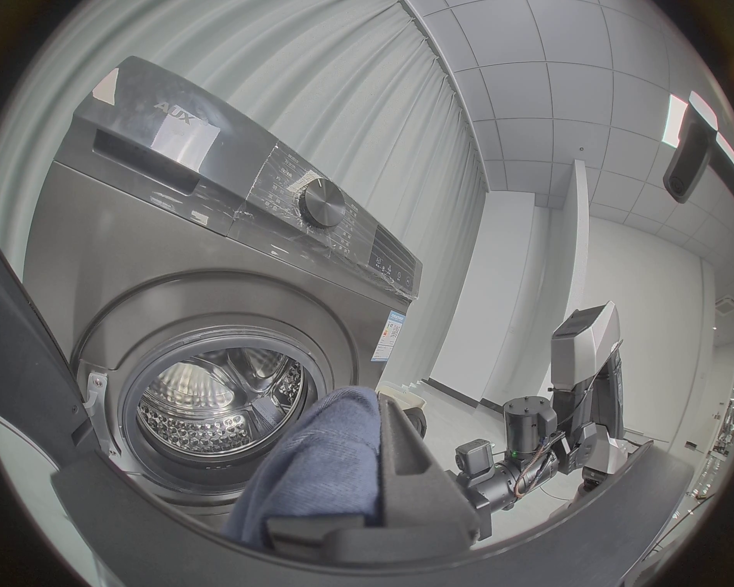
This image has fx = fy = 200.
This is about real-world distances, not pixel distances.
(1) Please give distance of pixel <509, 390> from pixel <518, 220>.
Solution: about 222.9 cm
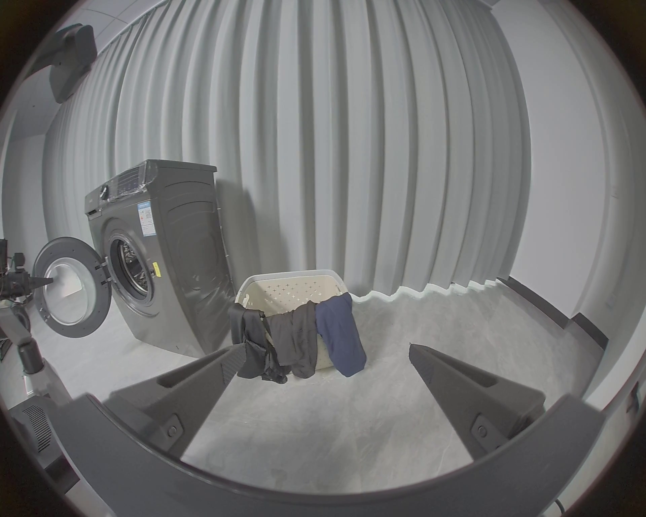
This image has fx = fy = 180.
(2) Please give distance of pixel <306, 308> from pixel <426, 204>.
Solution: about 93.2 cm
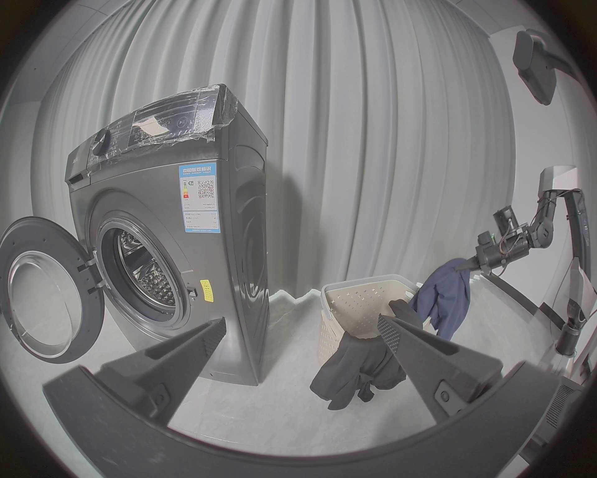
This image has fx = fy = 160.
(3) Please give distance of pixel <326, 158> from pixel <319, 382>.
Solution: about 92.5 cm
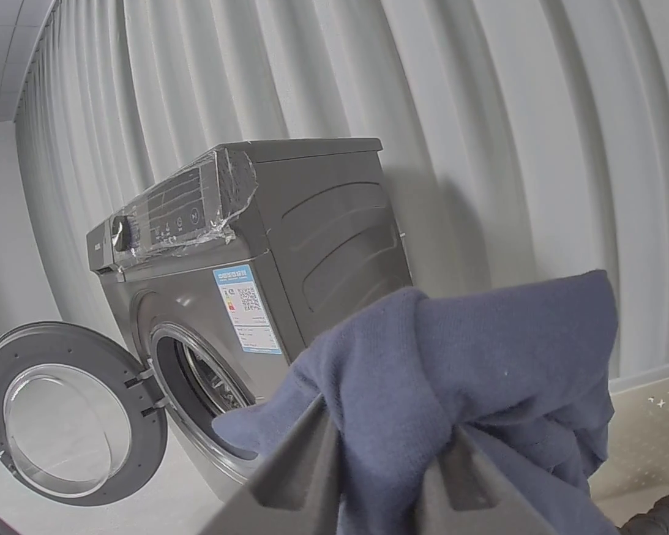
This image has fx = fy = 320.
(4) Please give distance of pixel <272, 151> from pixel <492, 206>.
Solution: about 52.9 cm
